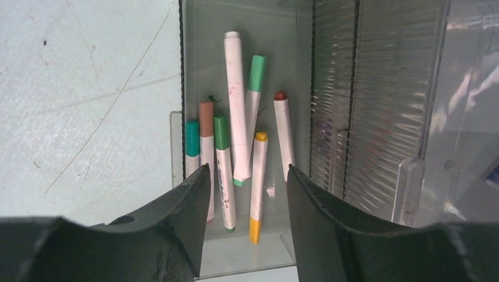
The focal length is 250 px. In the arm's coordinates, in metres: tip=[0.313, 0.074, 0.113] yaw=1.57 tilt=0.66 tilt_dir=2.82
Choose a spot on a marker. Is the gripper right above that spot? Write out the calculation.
Marker: at (222, 140)
Where the gripper would land: (226, 134)
Error right in the picture ≈ -0.003 m
Error up in the picture ≈ -0.006 m
Picture right, in the arm's axes = (cos(yaw), sin(yaw)) = (cos(1.57), sin(1.57)) = (0.001, 1.000)
Picture up, in the arm's axes = (-sin(yaw), cos(yaw)) = (-1.000, 0.001)
Move = error right × picture right + error up × picture up = -0.003 × (0.001, 1.000) + (-0.006) × (-1.000, 0.001) = (0.006, -0.003) m
Target = tip + move = (0.313, 0.074) + (0.006, -0.003) = (0.319, 0.071) m
Length of the move = √(0.006² + (-0.003)²) = 0.007 m
Lined up (within 0.02 m)? 0.007 < 0.02, so yes
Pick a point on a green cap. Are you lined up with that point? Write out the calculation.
Green cap: at (257, 73)
Where the gripper would land: (226, 134)
Error right in the picture ≈ 0.028 m
Error up in the picture ≈ 0.054 m
Picture right, in the arm's axes = (cos(yaw), sin(yaw)) = (cos(1.57), sin(1.57)) = (0.001, 1.000)
Picture up, in the arm's axes = (-sin(yaw), cos(yaw)) = (-1.000, 0.001)
Move = error right × picture right + error up × picture up = 0.028 × (0.001, 1.000) + 0.054 × (-1.000, 0.001) = (-0.054, 0.028) m
Target = tip + move = (0.313, 0.074) + (-0.054, 0.028) = (0.259, 0.102) m
Length of the move = √((-0.054)² + 0.028²) = 0.061 m
Lined up (within 0.02 m)? 0.061 ≥ 0.02, so no
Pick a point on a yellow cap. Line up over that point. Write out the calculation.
Yellow cap: at (255, 223)
Where the gripper would land: (226, 134)
Error right in the picture ≈ 0.030 m
Error up in the picture ≈ -0.100 m
Picture right, in the arm's axes = (cos(yaw), sin(yaw)) = (cos(1.57), sin(1.57)) = (0.001, 1.000)
Picture up, in the arm's axes = (-sin(yaw), cos(yaw)) = (-1.000, 0.001)
Move = error right × picture right + error up × picture up = 0.030 × (0.001, 1.000) + (-0.100) × (-1.000, 0.001) = (0.100, 0.030) m
Target = tip + move = (0.313, 0.074) + (0.100, 0.030) = (0.413, 0.104) m
Length of the move = √(0.100² + 0.030²) = 0.104 m
Lined up before moving (within 0.02 m)? 0.104 ≥ 0.02, so no
